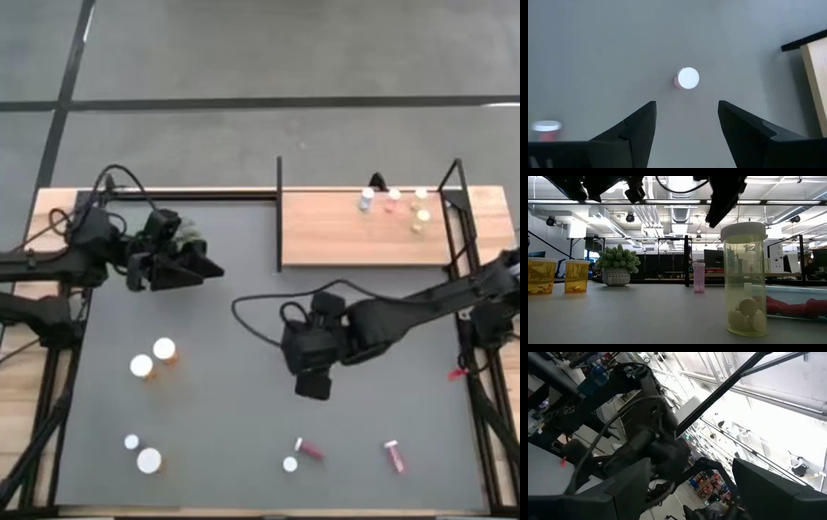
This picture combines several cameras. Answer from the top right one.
The distance from the fingertips to the pink medicine bottle seen at (687, 78) is 7.9 centimetres.
